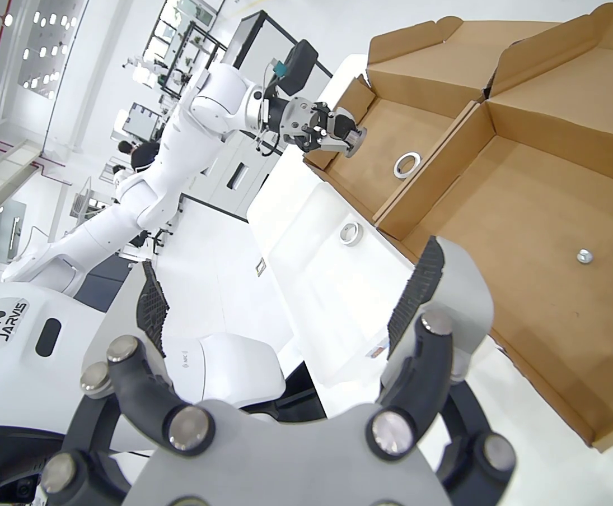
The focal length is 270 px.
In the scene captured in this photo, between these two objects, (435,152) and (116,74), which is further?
(116,74)

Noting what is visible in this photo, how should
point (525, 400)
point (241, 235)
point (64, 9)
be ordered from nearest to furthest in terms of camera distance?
point (525, 400) → point (241, 235) → point (64, 9)

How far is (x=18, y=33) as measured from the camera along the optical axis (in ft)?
11.896

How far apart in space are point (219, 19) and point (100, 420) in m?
6.593

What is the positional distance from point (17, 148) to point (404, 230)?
23.812ft

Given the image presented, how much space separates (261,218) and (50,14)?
6301 millimetres

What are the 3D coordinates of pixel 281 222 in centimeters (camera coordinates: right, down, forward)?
(-8.4, -8.6, 77.5)

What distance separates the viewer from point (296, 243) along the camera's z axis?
664mm

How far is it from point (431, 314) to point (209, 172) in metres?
1.107

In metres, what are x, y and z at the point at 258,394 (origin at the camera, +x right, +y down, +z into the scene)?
(-0.105, 0.293, 0.549)

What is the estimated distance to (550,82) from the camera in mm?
308

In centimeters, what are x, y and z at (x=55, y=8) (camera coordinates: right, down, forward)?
(-414.1, -406.5, 372.5)

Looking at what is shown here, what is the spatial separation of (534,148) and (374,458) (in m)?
0.433

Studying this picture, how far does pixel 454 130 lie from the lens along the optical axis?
14.18 inches

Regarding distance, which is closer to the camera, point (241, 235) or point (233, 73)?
point (233, 73)

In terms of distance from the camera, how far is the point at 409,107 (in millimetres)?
523

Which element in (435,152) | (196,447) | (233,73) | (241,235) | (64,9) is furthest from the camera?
(64,9)

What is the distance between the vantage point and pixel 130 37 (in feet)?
14.288

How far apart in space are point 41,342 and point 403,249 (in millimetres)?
547

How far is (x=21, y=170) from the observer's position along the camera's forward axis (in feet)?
14.555

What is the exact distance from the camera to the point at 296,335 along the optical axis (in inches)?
22.79

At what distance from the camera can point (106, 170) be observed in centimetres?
494.9

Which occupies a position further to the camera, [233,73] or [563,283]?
[233,73]
